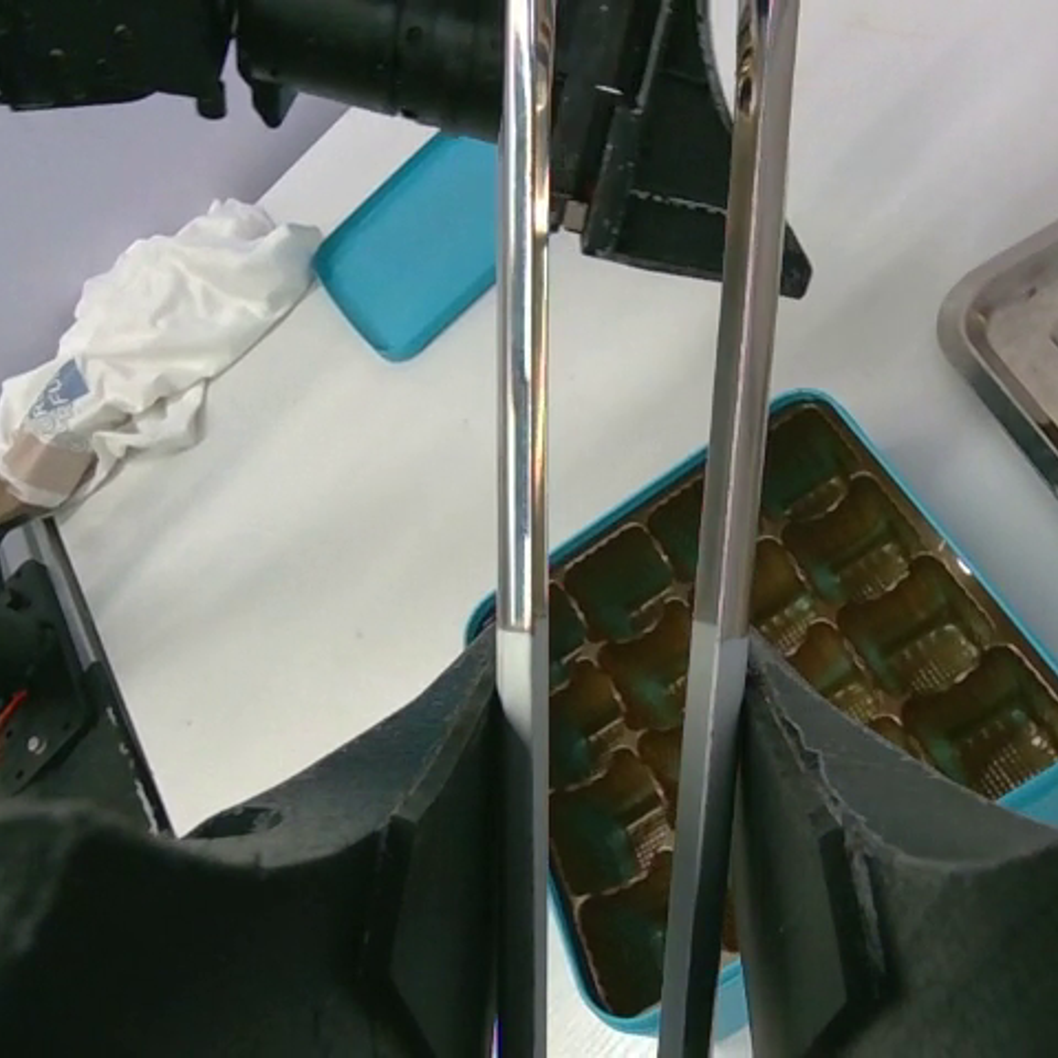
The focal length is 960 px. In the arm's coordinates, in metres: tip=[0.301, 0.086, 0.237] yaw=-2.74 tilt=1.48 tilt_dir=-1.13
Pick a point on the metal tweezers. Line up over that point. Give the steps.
Metal tweezers: at (735, 369)
Where the gripper would land: (913, 916)
Gap right in the picture ≈ 0.035 m (as if seen from straight overhead; perspective puts the point's pixel left of the landing spot)
Gap up in the picture ≈ 0.008 m
Picture right, in the arm's axes = (cos(yaw), sin(yaw)) = (cos(-2.74), sin(-2.74)) = (-0.920, -0.391)
Picture up, in the arm's axes = (-sin(yaw), cos(yaw)) = (0.391, -0.920)
Move = gap right * picture right + gap up * picture up = 0.035 * (-0.920, -0.391) + 0.008 * (0.391, -0.920) = (-0.029, -0.021) m
Target = tip + move = (0.301, 0.086) + (-0.029, -0.021) = (0.272, 0.065) m
Length of the move = sqrt((-0.029)^2 + (-0.021)^2) = 0.036 m
Lined up before moving (within 0.02 m)? 0.036 >= 0.02, so no
